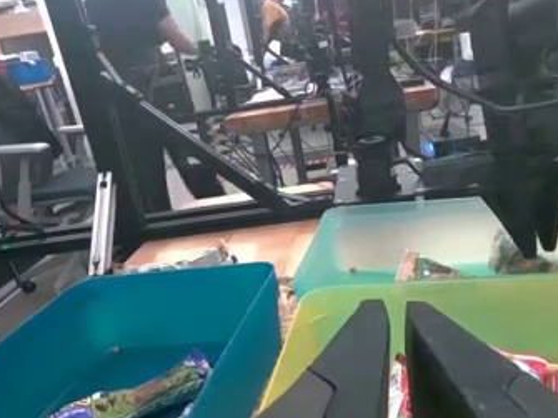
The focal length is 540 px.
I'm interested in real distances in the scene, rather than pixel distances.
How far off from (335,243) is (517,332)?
231 millimetres

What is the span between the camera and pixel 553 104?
372 mm

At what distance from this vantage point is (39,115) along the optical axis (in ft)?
9.465

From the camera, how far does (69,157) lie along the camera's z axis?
2963 mm

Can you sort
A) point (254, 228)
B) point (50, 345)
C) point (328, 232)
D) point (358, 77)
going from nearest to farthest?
point (50, 345) < point (328, 232) < point (358, 77) < point (254, 228)

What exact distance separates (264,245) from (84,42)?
347 mm

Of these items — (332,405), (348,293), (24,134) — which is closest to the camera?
(332,405)

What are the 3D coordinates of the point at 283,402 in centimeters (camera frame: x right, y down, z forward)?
(0.1, 2.4, 6.6)

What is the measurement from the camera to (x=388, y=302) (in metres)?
0.355

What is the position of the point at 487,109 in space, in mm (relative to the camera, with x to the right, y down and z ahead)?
(166, -80, 417)

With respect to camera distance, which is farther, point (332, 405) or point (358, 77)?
point (358, 77)

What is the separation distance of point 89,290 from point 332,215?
0.752ft

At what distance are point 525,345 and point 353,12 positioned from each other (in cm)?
45.4

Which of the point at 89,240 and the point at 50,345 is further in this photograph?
the point at 89,240

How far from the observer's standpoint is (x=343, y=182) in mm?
782

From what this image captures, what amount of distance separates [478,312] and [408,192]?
0.398 m

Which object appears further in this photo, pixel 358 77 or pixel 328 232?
pixel 358 77

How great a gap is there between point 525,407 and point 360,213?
49.3 centimetres

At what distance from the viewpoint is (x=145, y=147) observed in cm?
80.3

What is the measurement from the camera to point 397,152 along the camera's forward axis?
0.725 m

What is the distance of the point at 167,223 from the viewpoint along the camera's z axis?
81.2 centimetres

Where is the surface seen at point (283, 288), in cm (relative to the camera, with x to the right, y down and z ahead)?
(0.7, 8.3, 55.8)

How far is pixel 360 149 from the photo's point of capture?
2.333 ft
